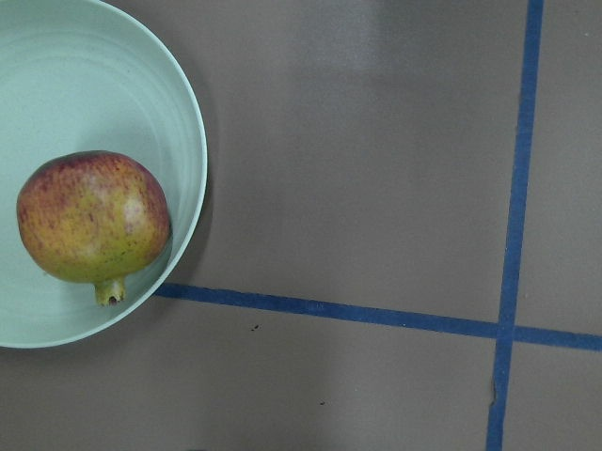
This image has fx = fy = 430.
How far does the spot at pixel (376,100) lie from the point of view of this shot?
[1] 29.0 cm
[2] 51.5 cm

[1]

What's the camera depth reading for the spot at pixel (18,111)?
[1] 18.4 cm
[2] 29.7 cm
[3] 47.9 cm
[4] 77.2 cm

[2]

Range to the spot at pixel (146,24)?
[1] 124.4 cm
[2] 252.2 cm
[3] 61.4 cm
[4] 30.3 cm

[4]

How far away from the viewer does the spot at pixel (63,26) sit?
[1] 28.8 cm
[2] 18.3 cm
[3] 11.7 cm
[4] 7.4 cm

[1]

